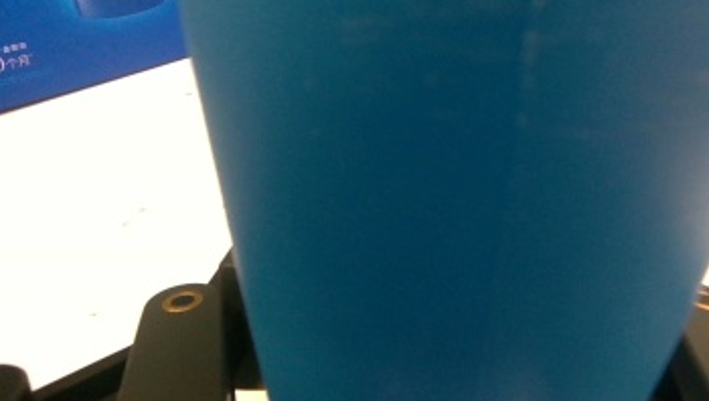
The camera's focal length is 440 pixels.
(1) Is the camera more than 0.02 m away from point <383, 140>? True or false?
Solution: true
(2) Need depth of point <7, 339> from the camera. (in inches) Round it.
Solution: 7
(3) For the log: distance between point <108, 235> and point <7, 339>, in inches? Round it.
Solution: 2
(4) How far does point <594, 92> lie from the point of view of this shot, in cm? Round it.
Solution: 4
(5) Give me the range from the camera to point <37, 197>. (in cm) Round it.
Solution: 24
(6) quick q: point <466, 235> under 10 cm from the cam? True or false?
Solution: true
